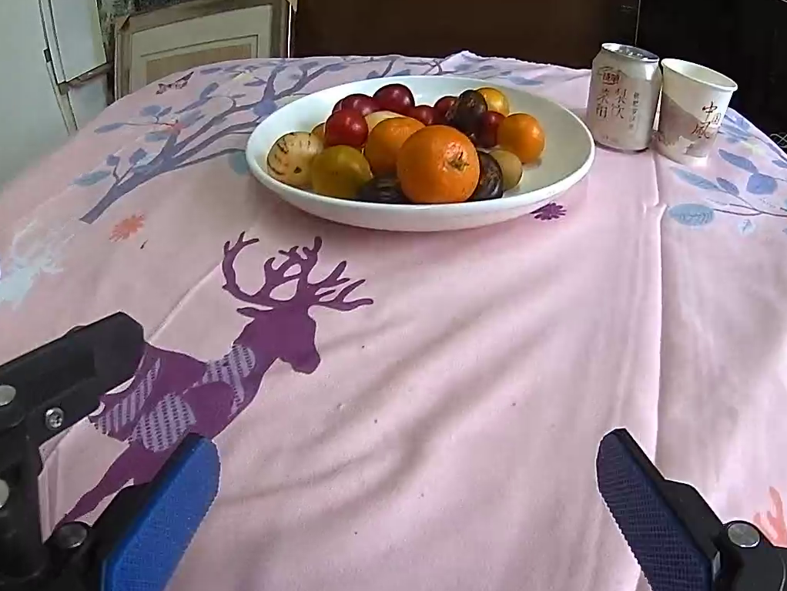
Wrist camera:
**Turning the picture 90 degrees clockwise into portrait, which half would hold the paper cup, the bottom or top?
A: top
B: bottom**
B

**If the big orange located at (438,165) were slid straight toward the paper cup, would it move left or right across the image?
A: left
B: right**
B

